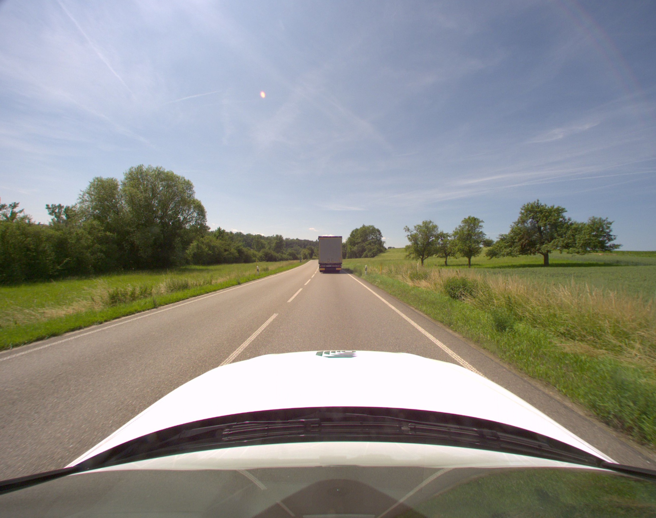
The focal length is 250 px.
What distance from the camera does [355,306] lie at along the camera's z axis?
7.80 meters

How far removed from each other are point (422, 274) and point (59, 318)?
1332 cm

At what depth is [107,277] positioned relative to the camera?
25491 mm

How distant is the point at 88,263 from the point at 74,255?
4050 mm

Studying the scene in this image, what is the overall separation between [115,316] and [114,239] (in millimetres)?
34577

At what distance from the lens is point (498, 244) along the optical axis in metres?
30.8

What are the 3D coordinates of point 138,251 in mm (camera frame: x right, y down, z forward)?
(-26782, -797, 33851)

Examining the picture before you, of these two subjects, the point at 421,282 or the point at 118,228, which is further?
the point at 118,228

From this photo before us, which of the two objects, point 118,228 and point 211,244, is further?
point 211,244

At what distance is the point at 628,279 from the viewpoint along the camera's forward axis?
14.4 meters

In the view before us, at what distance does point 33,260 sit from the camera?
20.8 metres

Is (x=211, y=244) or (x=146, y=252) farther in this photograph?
(x=211, y=244)

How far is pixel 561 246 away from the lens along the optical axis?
24225 millimetres

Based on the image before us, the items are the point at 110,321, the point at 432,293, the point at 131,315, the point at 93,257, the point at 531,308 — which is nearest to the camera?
the point at 531,308

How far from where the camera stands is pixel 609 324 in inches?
162

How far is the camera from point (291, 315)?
6697 mm

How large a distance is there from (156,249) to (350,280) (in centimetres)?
3335

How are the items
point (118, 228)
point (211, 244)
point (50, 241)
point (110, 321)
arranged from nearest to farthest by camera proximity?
1. point (110, 321)
2. point (50, 241)
3. point (118, 228)
4. point (211, 244)

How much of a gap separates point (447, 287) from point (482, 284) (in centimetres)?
157

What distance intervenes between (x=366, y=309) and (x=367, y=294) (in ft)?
10.3

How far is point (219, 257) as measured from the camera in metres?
65.7

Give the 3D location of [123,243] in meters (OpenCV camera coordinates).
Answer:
(-25.00, -1.71, 29.40)

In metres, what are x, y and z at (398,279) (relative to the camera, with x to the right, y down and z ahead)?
(3.92, 1.30, 14.62)
